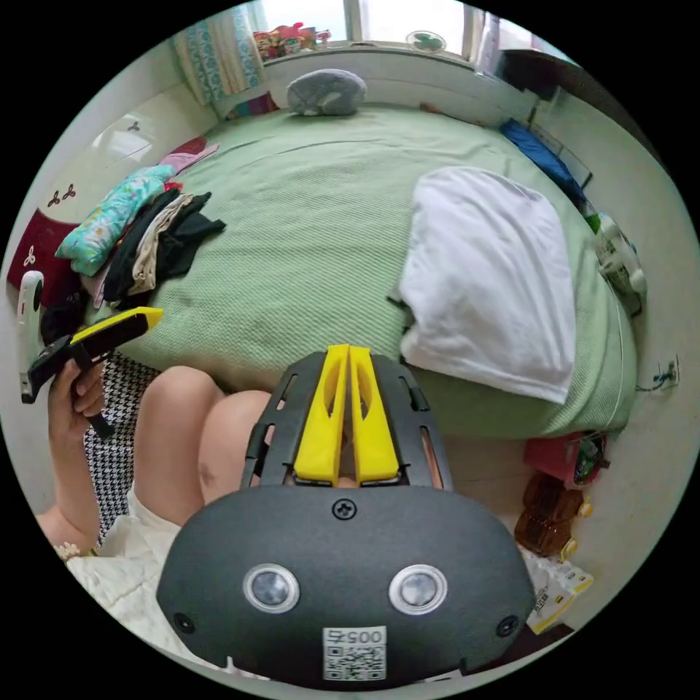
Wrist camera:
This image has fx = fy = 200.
The camera is separated from the surface at (237, 197) by 42.2 cm.
The camera is separated from the surface at (319, 211) by 38.6 cm.
The picture puts the surface at (246, 243) at a depth of 38.1 cm.
The vector from the surface at (249, 310) to the surface at (470, 330) has a length of 35.7 cm.
The surface at (249, 310) has a depth from the camera of 33.7 cm.
The surface at (214, 305) lies at roughly 35.0 cm from the camera.
The surface at (470, 330) has a depth from the camera of 23.5 cm.
Between the surface at (319, 211) and the surface at (237, 197), the distance is 28.6 cm.
